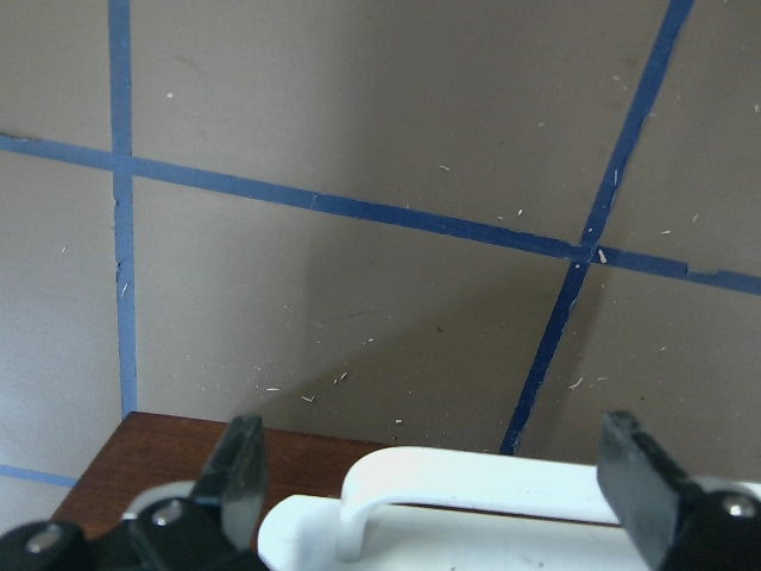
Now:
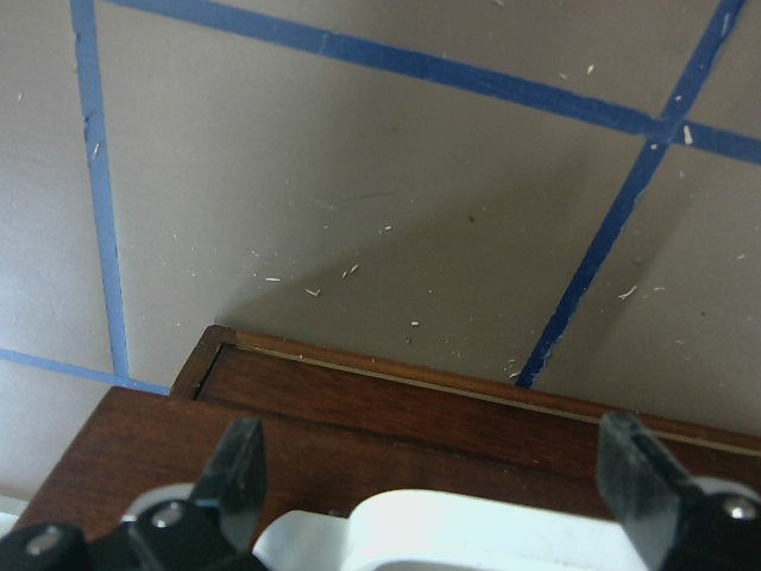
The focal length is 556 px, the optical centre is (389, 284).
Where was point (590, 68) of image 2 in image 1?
[520, 211]
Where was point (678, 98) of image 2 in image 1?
[590, 230]
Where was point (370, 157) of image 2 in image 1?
[353, 284]
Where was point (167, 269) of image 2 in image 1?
[179, 385]
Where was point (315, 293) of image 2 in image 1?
[310, 399]
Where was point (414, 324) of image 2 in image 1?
[398, 422]
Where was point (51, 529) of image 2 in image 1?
on the gripper
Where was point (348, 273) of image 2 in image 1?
[339, 380]
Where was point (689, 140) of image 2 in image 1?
[604, 260]
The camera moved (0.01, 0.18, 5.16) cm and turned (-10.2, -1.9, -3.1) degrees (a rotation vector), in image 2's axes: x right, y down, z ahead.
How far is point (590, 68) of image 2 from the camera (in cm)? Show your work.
Same point in image 1: (520, 211)
Lens distortion: small
With the camera's turn undone = (520, 211) rotated by (10.2, 1.9, 3.1) degrees = (552, 114)
Shift in y = 114 - 68 = 46 px
Pixels from centre = 114 - 284 = -170 px
Depth = (focal length × move down - pixels from centre × move ahead) / shift = (556 × 0.18 - (-170) × 5.16) / 46 = (100.08 - (-877.2)) / 46 = 977.28 / 46 = 21.2 cm
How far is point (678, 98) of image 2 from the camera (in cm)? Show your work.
Same point in image 1: (590, 230)
Lens distortion: small
With the camera's turn undone = (590, 230) rotated by (10.2, 1.9, 3.1) degrees = (624, 138)
Shift in x = 624 - 678 = -54 px
Pixels from centre = 624 - 389 = 235 px
Depth = (focal length × move right - pixels from centre × move ahead) / shift = (556 × 0.01 - 235 × 5.16) / (-54) = (5.56 - 1212.6) / (-54) = -1207.04 / (-54) = 22.4 cm
